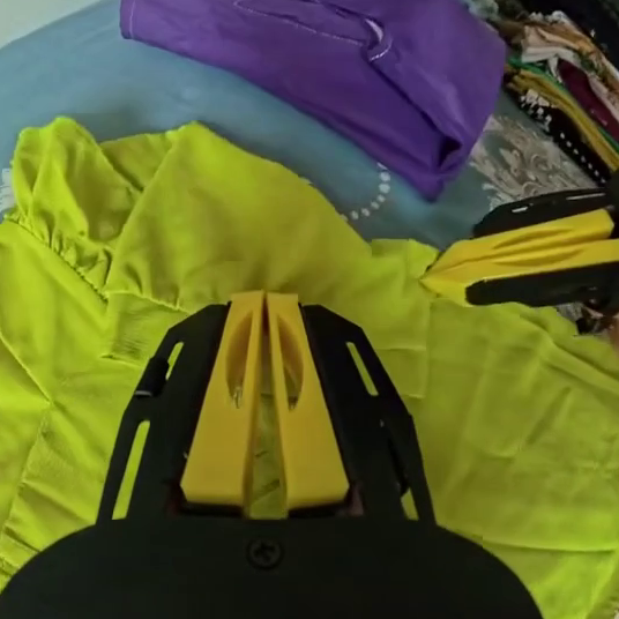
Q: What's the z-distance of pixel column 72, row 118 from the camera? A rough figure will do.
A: 200 mm
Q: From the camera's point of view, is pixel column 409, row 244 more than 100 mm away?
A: Yes
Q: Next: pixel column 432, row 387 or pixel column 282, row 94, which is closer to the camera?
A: Pixel column 432, row 387
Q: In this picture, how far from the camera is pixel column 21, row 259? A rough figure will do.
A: 144 mm
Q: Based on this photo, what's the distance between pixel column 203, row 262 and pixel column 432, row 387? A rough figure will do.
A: 158 mm
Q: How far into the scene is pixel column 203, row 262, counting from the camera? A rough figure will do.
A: 173 mm
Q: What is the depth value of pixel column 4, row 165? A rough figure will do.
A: 170 mm
